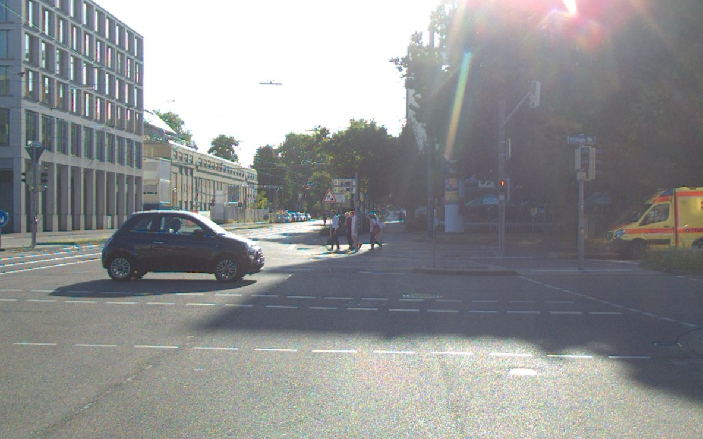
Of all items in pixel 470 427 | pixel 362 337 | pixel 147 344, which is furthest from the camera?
pixel 362 337

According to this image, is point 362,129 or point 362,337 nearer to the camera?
point 362,337

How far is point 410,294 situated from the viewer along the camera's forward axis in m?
19.0

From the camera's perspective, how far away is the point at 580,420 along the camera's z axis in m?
7.53

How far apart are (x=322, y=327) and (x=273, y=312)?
207 centimetres

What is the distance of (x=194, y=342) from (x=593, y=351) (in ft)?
16.0

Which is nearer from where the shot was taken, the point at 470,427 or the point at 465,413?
the point at 470,427

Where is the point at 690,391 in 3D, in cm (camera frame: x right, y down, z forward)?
(322, 156, 893)

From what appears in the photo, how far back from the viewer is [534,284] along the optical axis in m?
21.2

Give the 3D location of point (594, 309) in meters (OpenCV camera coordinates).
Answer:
(4.21, 1.49, 16.38)

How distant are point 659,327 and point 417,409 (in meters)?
7.30

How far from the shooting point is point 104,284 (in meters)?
20.6

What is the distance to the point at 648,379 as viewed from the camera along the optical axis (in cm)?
955

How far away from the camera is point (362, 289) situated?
65.2 feet

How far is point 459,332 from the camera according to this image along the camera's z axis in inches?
519

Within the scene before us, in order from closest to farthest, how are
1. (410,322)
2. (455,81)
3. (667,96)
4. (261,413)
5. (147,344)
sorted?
(261,413) → (147,344) → (410,322) → (667,96) → (455,81)

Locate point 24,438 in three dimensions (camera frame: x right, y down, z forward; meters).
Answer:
(-2.26, 1.44, 6.84)

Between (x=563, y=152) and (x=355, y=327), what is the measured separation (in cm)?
3127

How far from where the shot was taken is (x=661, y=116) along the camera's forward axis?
137 ft

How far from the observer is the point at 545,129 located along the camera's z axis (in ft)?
144

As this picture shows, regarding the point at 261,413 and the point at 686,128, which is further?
the point at 686,128

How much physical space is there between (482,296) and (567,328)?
489 cm

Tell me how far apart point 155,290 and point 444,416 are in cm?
1262
